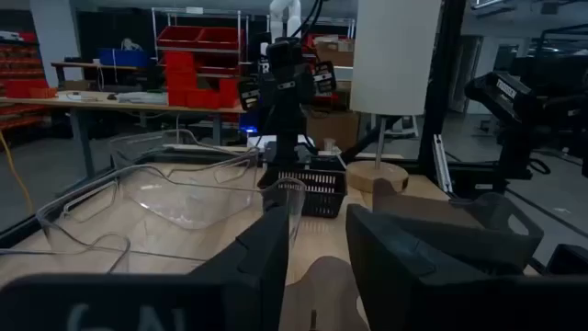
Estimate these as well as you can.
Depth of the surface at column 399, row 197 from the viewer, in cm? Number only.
62.6
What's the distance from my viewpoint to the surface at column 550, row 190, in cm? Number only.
322.3
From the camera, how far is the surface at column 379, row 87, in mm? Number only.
595
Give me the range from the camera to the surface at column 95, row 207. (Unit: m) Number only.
0.522
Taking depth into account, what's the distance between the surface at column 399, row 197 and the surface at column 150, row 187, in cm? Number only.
52.4
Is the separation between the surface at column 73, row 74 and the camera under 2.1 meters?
no
